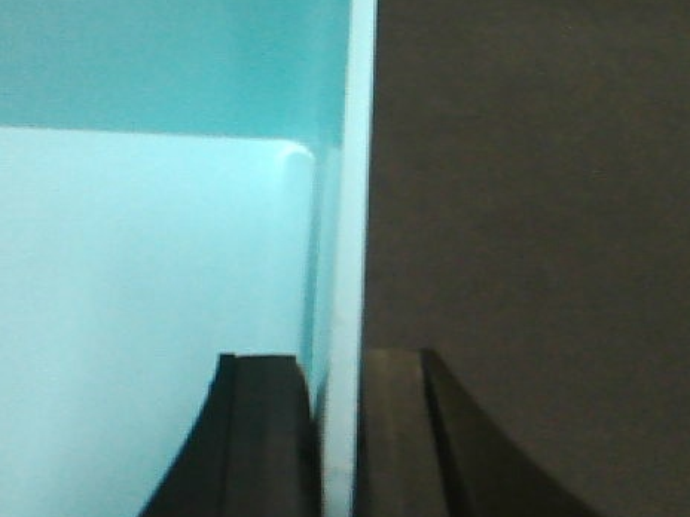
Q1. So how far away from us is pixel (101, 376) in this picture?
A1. Estimated at 21.4 cm.

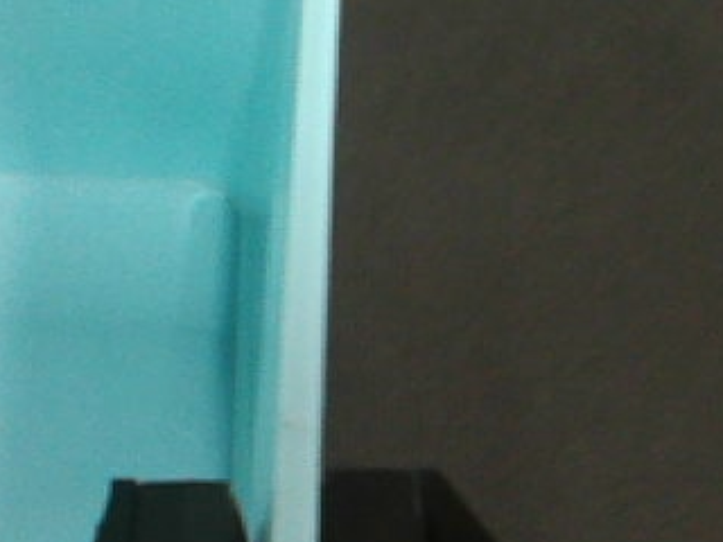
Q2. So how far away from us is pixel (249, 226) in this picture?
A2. Estimated at 24.5 cm.

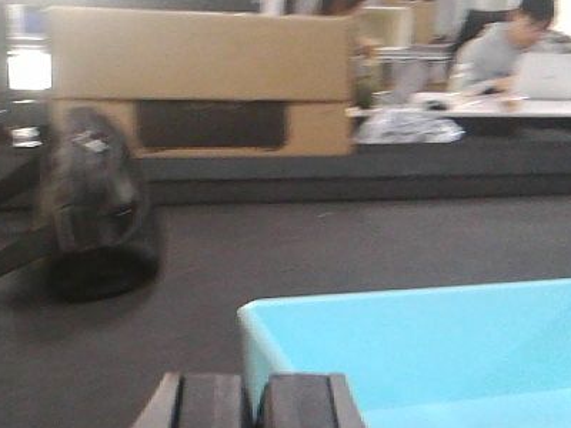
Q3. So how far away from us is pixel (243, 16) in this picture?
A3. Estimated at 110.5 cm.

